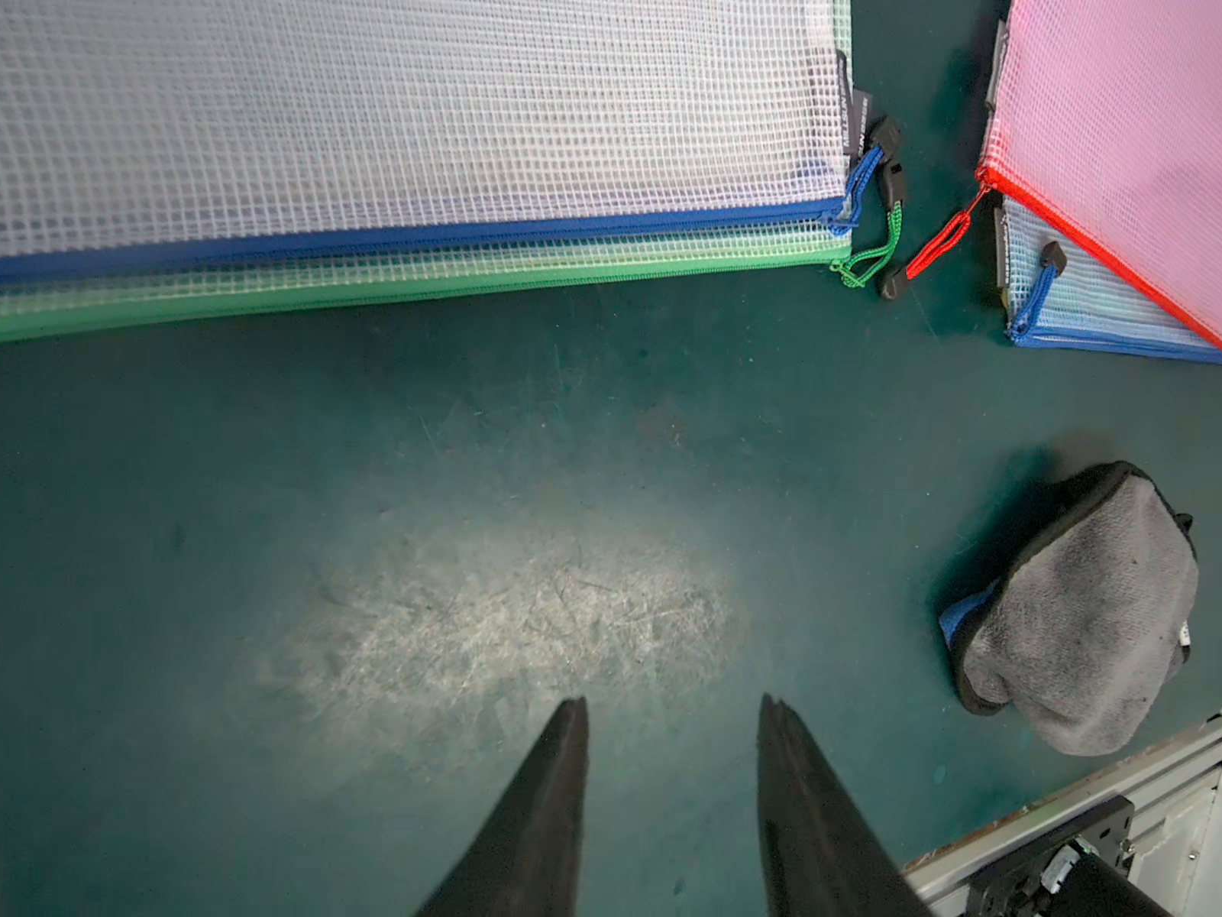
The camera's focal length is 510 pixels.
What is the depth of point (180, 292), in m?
0.127
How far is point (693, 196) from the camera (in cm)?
17.3
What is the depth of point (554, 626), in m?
0.190
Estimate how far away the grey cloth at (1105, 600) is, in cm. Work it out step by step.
True size: about 14.2 cm
Edge pixels: (1025, 716), (1170, 510)
Size in pixels = sqrt((1170 - 1025)^2 + (716 - 510)^2) = 252 px
Distance = focal length * true size / size in pixels = 510 * 14.2 / 252 = 28.7 cm
